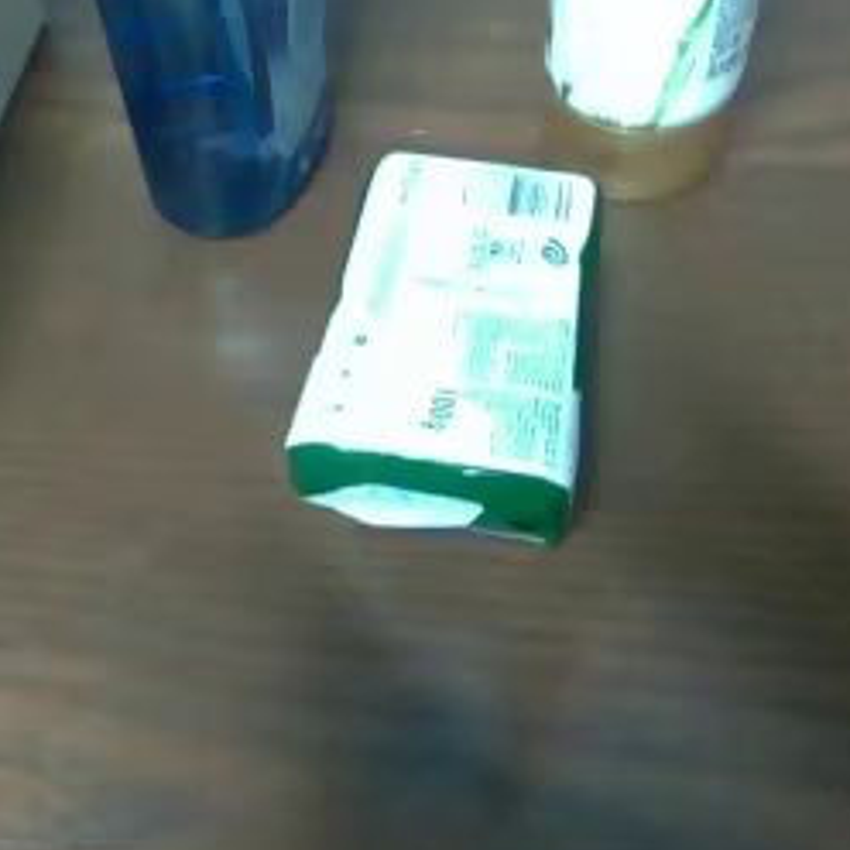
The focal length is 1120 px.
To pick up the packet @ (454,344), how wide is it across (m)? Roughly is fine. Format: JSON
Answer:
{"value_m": 0.05}
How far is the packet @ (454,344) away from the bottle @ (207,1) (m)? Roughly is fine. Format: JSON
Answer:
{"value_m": 0.09}
